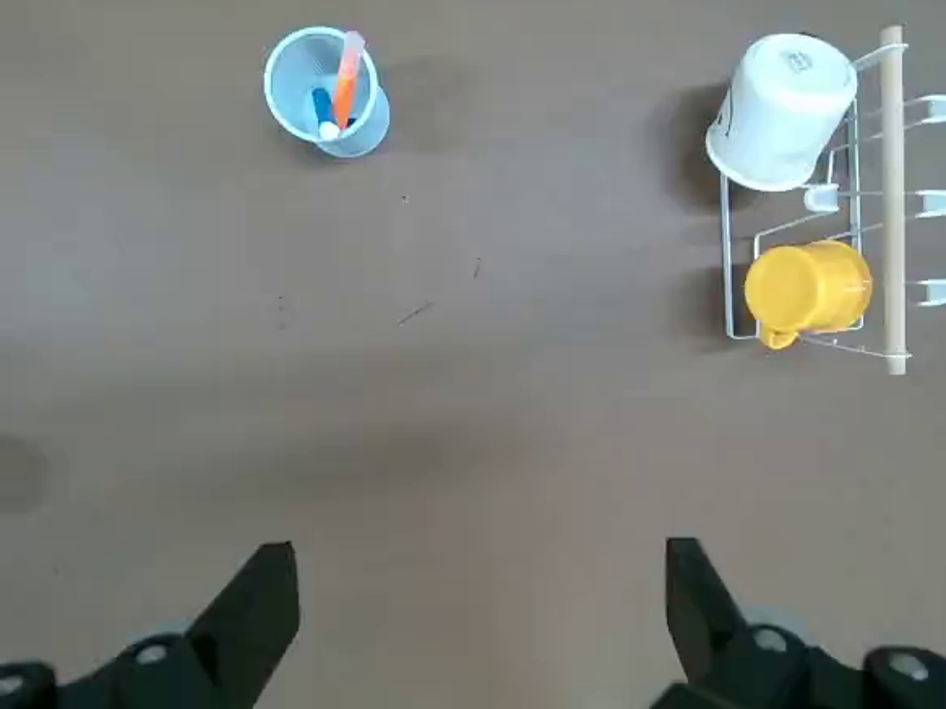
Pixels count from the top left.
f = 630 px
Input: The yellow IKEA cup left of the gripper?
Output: no
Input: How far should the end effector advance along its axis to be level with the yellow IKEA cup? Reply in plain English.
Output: Something like 0.320 meters.
